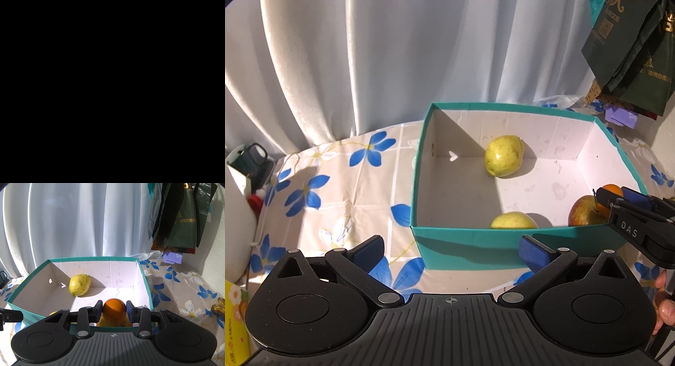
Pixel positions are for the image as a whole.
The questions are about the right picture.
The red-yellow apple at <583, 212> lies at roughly 23 cm from the camera.
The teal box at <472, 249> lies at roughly 19 cm from the camera.
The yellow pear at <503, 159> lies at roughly 30 cm from the camera.
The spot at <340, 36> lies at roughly 25 cm from the camera.
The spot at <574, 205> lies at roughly 25 cm from the camera.
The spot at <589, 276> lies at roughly 6 cm from the camera.
